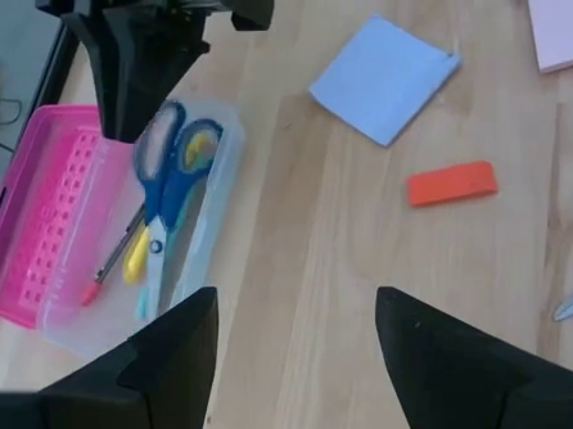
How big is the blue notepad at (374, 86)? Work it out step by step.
True size ≈ 7.6 cm
Edge pixels: (345, 121), (416, 39)
Size in the image = √((416 - 345)² + (121 - 39)²) = 108 px
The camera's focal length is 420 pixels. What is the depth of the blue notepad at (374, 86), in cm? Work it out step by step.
Depth = focal length · true size / size in the image = 420 · 7.6 / 108 = 29.6 cm
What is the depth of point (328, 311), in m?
0.274
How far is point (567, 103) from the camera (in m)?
0.244
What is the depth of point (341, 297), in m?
0.273
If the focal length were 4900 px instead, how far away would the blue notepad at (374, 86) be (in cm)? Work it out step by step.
Depth = focal length · true size / size in the image = 4900 · 7.6 / 108 = 344.8 cm
